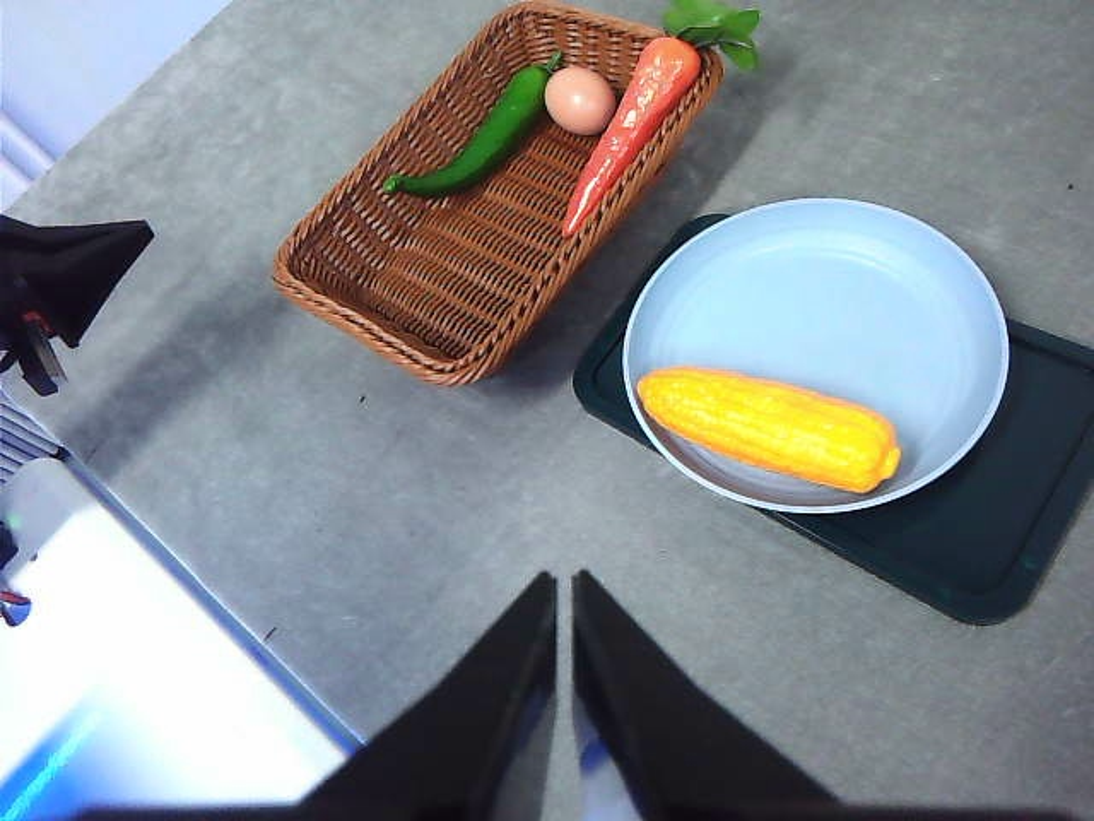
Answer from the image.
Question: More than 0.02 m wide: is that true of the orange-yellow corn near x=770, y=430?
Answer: yep

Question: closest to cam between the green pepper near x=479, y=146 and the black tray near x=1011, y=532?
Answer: the black tray

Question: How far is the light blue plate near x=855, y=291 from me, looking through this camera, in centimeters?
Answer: 45.5 cm

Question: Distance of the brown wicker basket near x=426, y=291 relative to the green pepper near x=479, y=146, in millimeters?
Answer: 114 mm

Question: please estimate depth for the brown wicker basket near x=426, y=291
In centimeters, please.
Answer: 53.8 cm

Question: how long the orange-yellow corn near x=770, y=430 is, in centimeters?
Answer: 13.7 cm

